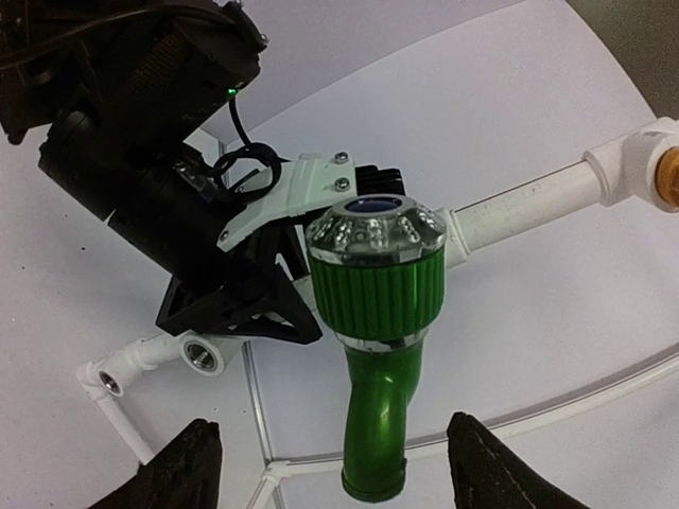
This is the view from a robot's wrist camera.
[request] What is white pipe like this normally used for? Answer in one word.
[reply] Plumbing
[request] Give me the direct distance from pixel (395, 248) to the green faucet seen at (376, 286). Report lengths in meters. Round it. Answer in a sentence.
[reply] A string stretched from pixel (395, 248) to the green faucet seen at (376, 286) would measure 0.01 m.
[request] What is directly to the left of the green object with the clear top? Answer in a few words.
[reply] A black robotic gripper
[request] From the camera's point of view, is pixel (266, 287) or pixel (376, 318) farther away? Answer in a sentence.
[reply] Ranking pixel (376, 318) and pixel (266, 287) by depth, the farther comes out as pixel (266, 287).
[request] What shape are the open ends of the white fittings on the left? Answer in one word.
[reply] Round
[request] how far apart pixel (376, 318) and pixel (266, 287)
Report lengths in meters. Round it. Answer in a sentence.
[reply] Pixel (376, 318) and pixel (266, 287) sit about 0.11 m from each other.
